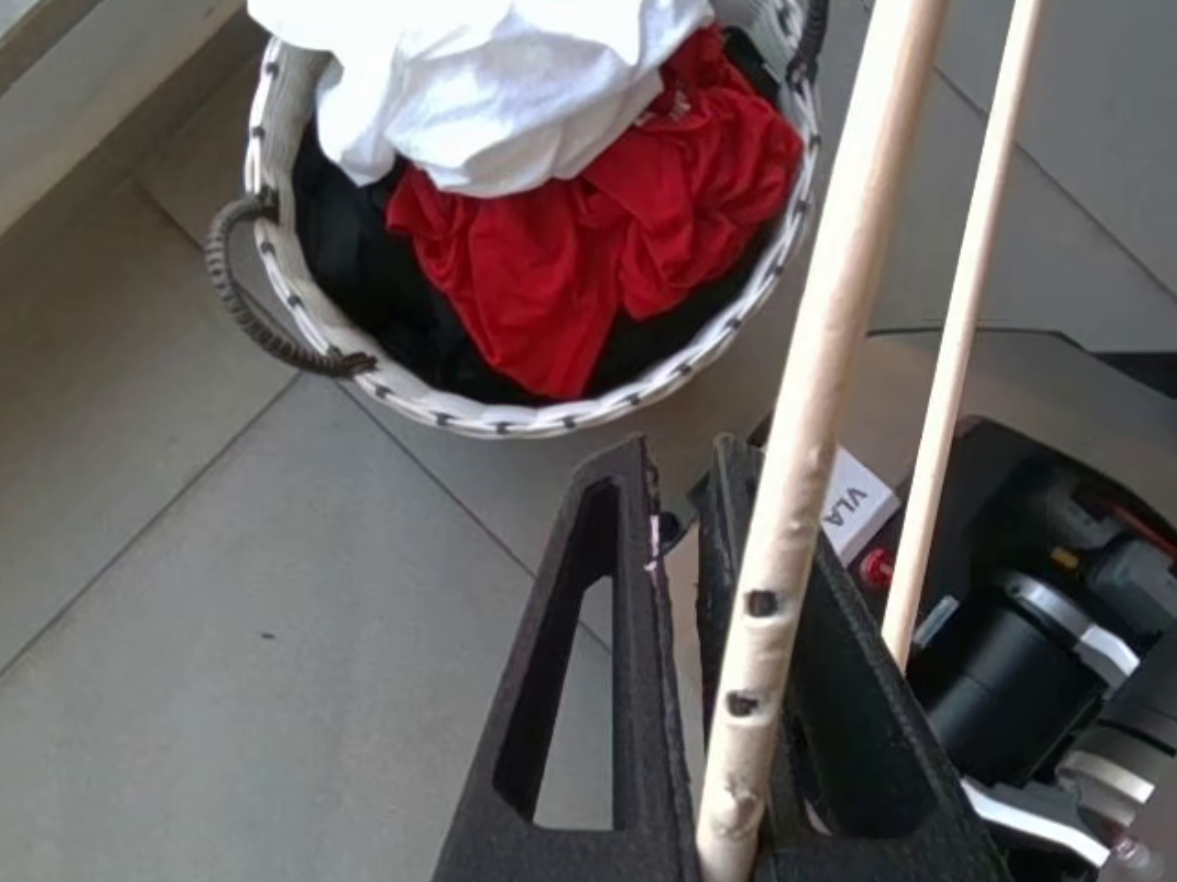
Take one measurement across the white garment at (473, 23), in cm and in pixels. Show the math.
Physical span ≈ 26.5 cm
Endpoints: (263, 23), (703, 23)
Apparent span = 703 - 263 = 440 px
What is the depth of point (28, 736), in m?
1.048
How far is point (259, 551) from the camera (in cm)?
106.2
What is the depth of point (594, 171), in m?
0.729
